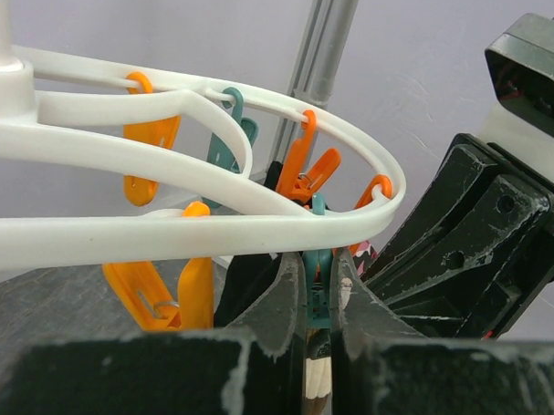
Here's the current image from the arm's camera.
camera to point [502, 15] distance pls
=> 51.3 centimetres
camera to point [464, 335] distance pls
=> 18.7 centimetres
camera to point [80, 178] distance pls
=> 60.2 centimetres
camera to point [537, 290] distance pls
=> 17.4 centimetres
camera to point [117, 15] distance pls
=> 49.6 centimetres
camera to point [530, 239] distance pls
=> 16.1 centimetres
